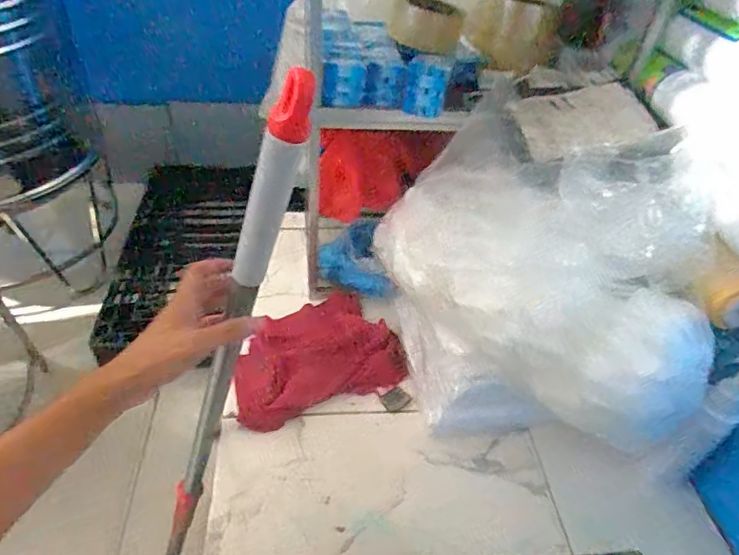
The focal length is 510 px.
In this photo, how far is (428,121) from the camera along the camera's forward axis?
65.1cm

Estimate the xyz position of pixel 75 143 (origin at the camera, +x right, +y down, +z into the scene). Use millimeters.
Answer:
(-930, -424, 1630)

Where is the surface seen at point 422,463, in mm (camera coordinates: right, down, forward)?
(67, 236, 651)

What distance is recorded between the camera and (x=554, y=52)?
2.459 feet

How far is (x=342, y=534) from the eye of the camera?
0.581m

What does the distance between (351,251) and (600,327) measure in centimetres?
43.9

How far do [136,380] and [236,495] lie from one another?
0.263 meters

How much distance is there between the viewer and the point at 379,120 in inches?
25.86

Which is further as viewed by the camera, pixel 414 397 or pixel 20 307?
pixel 20 307

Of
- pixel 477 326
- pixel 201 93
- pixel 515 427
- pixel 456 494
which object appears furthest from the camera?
pixel 201 93

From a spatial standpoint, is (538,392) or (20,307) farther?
(20,307)

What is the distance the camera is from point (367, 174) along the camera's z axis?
720 millimetres

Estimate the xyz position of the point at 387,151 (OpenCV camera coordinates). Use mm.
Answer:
(25, -171, 695)

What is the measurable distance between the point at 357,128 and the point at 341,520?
47.7 centimetres

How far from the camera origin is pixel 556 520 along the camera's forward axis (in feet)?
1.982

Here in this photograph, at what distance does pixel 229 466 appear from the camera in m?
0.633

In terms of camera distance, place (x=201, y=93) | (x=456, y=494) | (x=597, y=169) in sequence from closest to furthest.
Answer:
(x=597, y=169) → (x=456, y=494) → (x=201, y=93)

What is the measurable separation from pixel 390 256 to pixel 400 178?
126mm

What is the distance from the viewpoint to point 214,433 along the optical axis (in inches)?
26.25

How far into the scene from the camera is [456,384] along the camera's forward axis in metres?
0.620

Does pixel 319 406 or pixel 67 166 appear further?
pixel 67 166

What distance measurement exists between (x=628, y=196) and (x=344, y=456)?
1.446 ft

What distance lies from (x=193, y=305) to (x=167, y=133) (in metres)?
1.711
